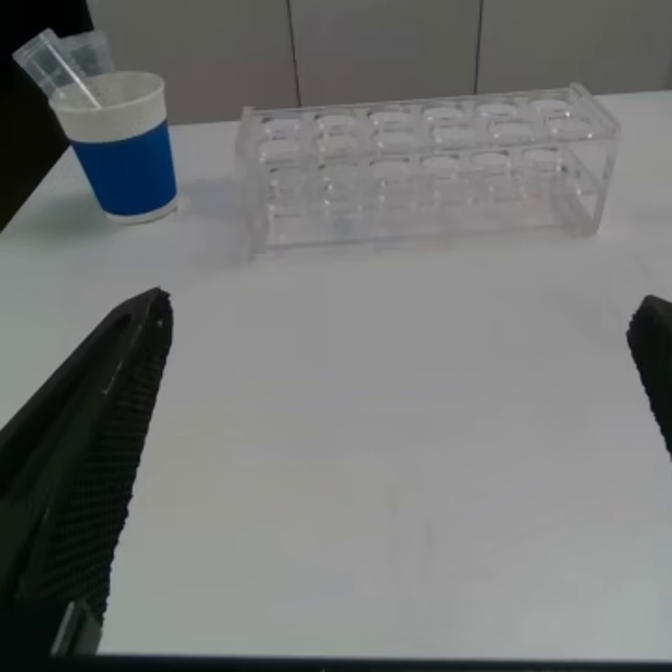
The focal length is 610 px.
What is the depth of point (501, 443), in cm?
28.1
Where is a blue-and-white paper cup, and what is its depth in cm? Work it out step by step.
Position in the image: (116, 131)
Endpoints: (104, 75), (123, 220)
Apparent span = √((123 - 104)² + (220 - 75)²) = 146 px
Real span ≈ 10.5 cm
Distance = focal length × real span / apparent span = 610 × 10.5 / 146 = 43.9 cm
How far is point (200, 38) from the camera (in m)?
1.175
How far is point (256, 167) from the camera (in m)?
0.376
